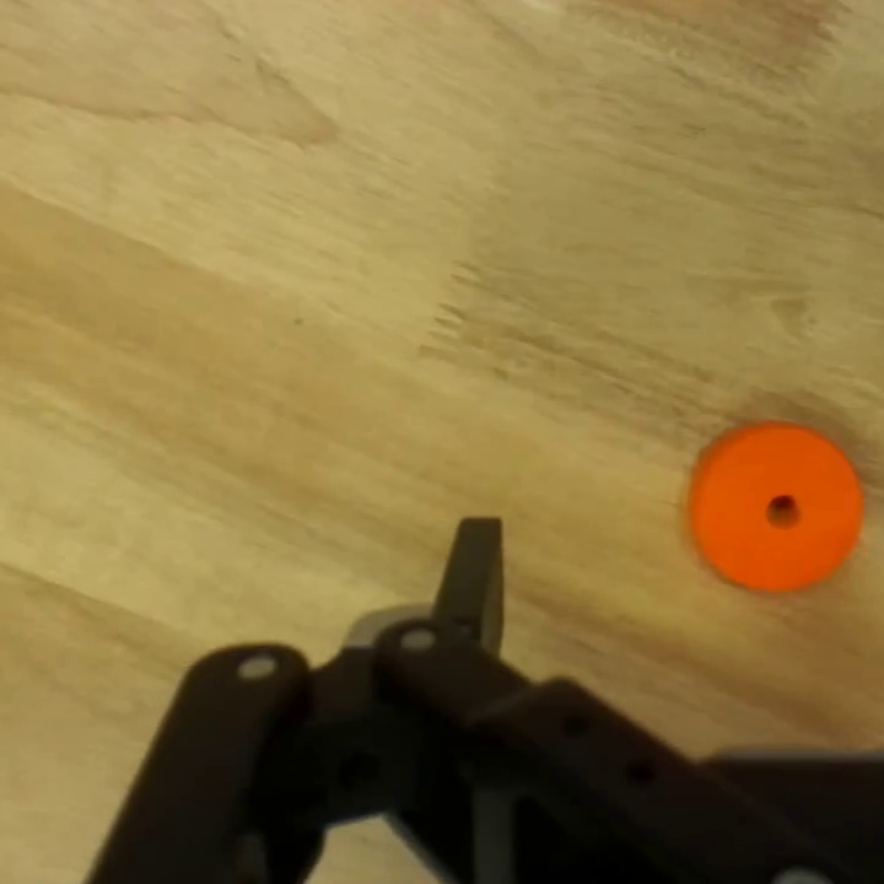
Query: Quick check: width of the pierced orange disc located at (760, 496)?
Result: Just about 3.8 cm.
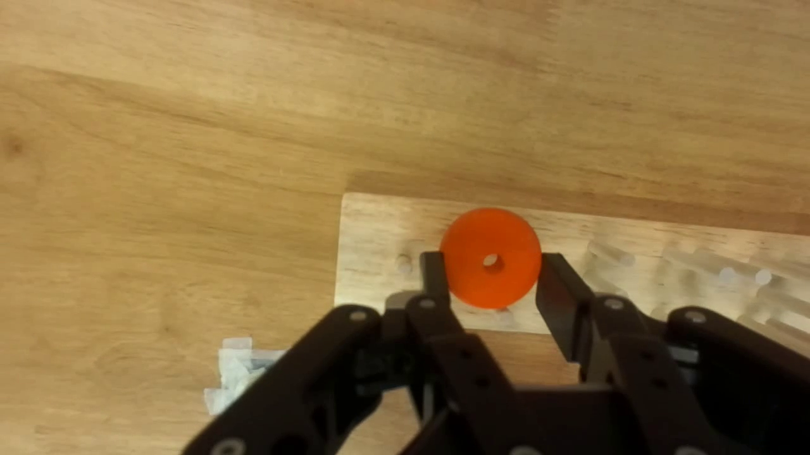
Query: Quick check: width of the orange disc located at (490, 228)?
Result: Just about 3.6 cm.
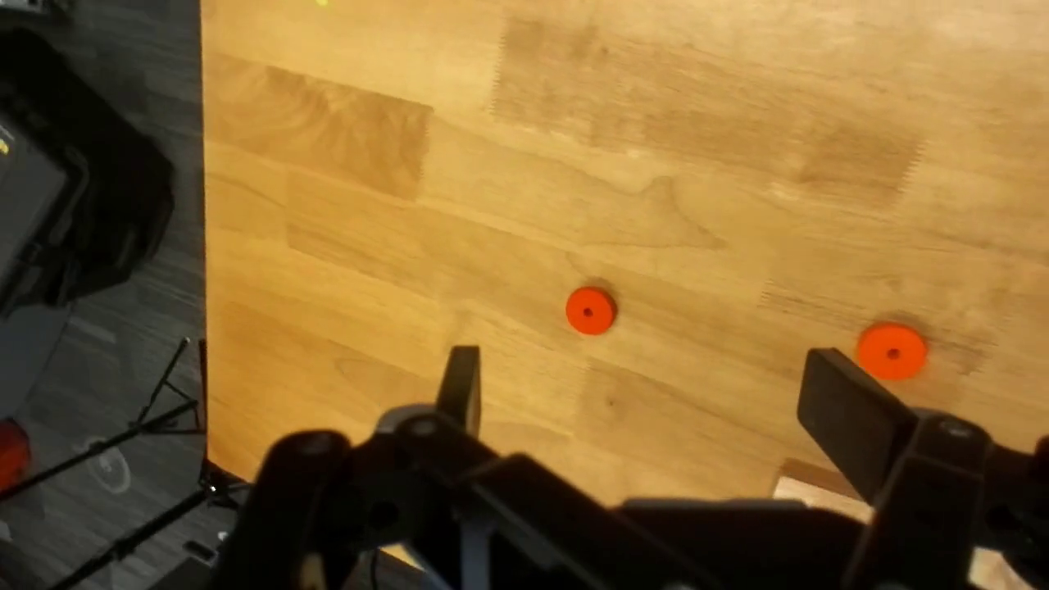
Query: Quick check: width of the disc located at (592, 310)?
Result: Just about 3.7 cm.
